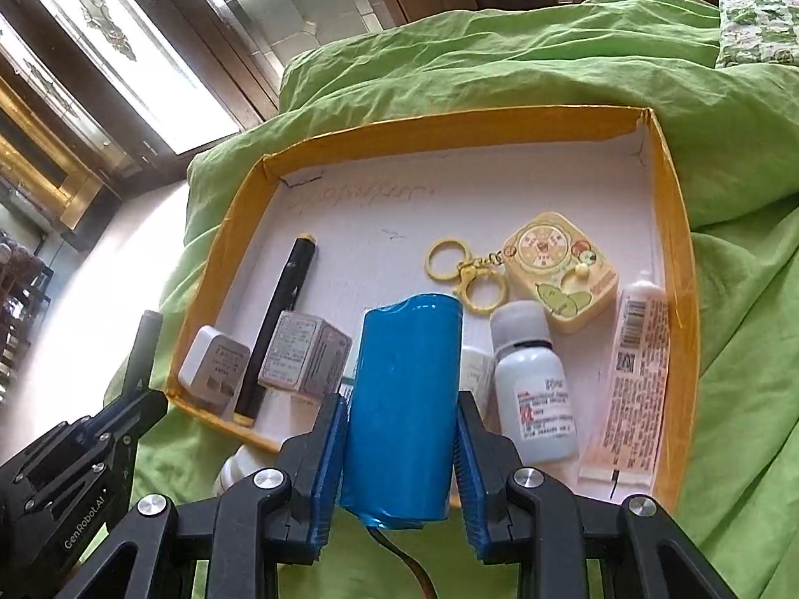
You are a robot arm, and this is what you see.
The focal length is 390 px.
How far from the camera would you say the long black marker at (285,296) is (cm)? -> approx. 26.7 cm
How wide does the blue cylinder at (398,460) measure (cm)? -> approx. 3.0 cm
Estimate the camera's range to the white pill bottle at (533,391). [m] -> approx. 0.155 m
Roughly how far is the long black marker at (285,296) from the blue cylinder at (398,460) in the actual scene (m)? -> approx. 0.193 m
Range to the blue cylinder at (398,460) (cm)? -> approx. 9.6 cm
